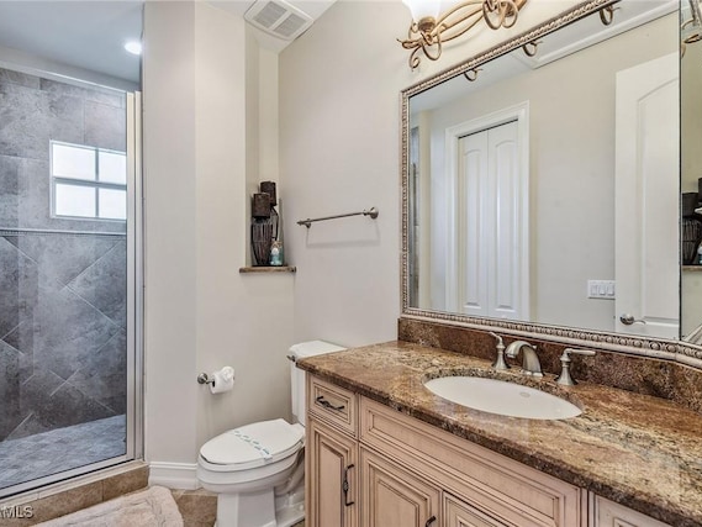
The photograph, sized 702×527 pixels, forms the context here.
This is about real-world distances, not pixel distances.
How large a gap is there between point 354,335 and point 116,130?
185 centimetres

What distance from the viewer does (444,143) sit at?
4.99 ft

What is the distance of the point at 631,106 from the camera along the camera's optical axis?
1.05m

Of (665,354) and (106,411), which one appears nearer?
(665,354)

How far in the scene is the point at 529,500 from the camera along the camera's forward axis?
0.72 m

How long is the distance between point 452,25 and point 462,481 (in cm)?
151

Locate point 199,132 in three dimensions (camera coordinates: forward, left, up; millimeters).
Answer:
(1970, 810, 696)

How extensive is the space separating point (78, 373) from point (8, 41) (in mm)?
2151

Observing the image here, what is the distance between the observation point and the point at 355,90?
189cm

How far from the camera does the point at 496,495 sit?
2.52 feet

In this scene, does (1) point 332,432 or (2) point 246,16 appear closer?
(1) point 332,432

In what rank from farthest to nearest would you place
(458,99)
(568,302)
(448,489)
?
(458,99) > (568,302) > (448,489)

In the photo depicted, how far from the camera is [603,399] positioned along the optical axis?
0.95 metres

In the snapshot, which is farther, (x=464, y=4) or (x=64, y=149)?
(x=64, y=149)

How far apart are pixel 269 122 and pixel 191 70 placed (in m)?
0.57

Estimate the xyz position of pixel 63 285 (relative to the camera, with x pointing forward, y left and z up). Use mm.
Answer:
(2296, 1801, -139)

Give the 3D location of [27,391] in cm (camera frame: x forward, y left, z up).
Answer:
(220, 195, -77)

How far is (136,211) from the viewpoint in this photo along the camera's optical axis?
209 cm

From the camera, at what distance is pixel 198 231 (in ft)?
6.43

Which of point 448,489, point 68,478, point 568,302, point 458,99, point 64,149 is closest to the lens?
point 448,489

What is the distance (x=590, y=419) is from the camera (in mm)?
831

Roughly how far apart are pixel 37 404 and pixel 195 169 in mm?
1764

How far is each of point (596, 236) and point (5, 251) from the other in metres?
2.86
